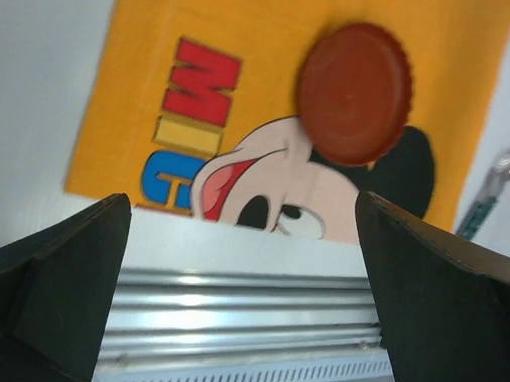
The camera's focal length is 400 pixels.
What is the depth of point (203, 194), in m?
0.429
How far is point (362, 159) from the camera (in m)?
0.503
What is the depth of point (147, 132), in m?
0.393
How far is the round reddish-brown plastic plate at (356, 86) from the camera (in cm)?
48.8
